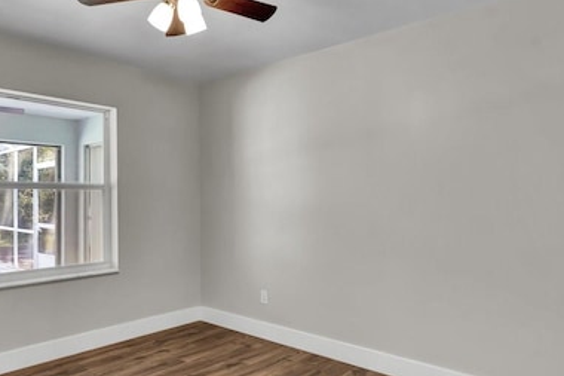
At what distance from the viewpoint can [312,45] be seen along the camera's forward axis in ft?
12.1

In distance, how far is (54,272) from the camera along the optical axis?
3.48 meters

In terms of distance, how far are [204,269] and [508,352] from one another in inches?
108

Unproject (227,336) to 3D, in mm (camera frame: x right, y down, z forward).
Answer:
(-519, 1385, 4137)

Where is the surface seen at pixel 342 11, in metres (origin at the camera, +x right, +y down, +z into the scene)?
(0.37, -1.15, 3.05)

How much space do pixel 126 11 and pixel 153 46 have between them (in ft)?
2.28

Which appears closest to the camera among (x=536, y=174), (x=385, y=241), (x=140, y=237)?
(x=536, y=174)

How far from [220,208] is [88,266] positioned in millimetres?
1397

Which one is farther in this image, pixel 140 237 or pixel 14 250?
pixel 140 237

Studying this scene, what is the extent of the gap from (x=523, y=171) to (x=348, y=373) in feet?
5.89

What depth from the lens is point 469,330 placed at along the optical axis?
3.10 m

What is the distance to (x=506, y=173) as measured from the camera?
9.77ft

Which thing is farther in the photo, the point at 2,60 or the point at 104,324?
the point at 104,324

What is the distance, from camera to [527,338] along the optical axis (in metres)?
2.91

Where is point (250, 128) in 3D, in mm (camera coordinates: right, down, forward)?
(-322, -559, 4262)

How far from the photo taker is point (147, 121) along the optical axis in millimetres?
4166

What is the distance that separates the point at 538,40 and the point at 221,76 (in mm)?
2589

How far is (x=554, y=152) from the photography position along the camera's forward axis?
2.84 m

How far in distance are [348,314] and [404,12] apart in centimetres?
221

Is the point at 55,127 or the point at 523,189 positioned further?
the point at 55,127

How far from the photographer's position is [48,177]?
3.47 meters

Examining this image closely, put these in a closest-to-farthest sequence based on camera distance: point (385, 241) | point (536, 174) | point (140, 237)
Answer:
point (536, 174) < point (385, 241) < point (140, 237)

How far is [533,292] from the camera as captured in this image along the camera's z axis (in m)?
2.90
